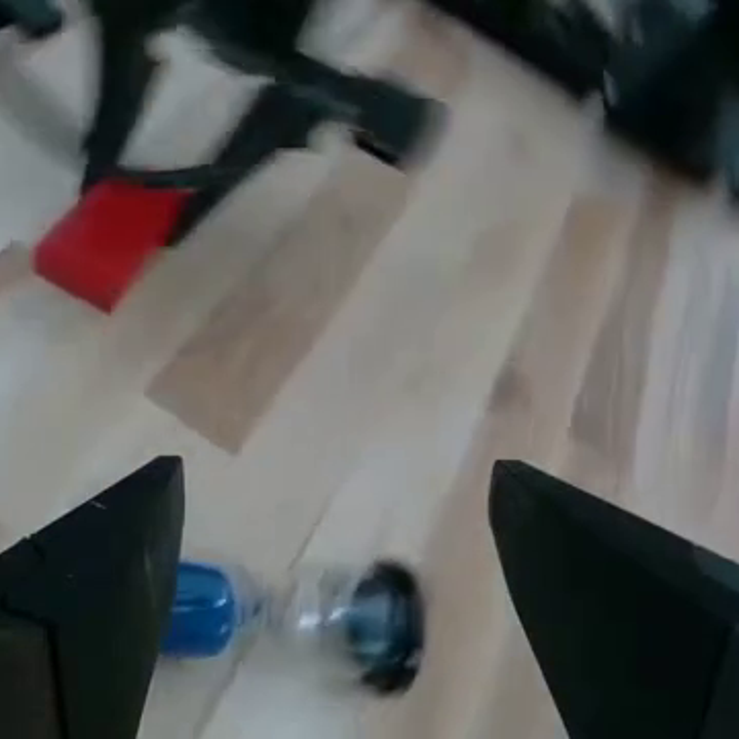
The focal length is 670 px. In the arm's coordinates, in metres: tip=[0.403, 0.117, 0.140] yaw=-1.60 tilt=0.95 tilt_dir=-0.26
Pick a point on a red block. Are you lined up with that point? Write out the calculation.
Red block: at (95, 249)
Where the gripper would land if lowered straight down: (191, 624)
Error right in the image ≈ -0.049 m
Error up in the image ≈ 0.129 m
Image right, in the arm's axes = (cos(yaw), sin(yaw)) = (cos(-1.60), sin(-1.60)) = (-0.029, -1.000)
Image up, in the arm's axes = (-sin(yaw), cos(yaw)) = (1.000, -0.029)
Move = error right × image right + error up × image up = -0.049 × (-0.029, -1.000) + 0.129 × (1.000, -0.029) = (0.130, 0.045) m
Goal = tip + move = (0.403, 0.117) + (0.130, 0.045) = (0.533, 0.162) m
Distance to move = √(0.130² + 0.045²) = 0.138 m
Lined up (within 0.02 m)? 0.138 ≥ 0.02, so no
